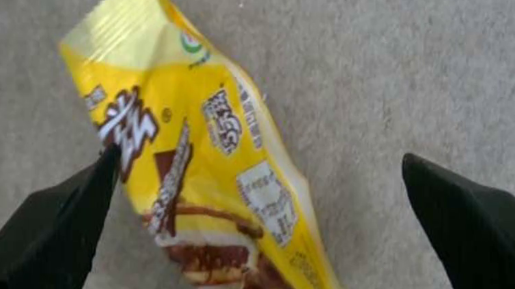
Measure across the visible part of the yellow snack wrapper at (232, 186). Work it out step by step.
True size ≈ 6.8 cm
Opposite edges: (149, 230), (289, 157)
Apparent size = √((289 - 149)² + (230 - 157)²) = 158 px
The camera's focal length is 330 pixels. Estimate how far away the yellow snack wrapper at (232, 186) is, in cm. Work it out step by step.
Depth = focal length × true size / apparent size = 330 × 6.8 / 158 = 14.2 cm
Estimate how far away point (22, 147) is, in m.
0.145
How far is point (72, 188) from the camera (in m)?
0.097
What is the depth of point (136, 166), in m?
0.125
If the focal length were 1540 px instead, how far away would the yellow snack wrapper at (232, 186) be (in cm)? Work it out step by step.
Depth = focal length × true size / apparent size = 1540 × 6.8 / 158 = 66.3 cm
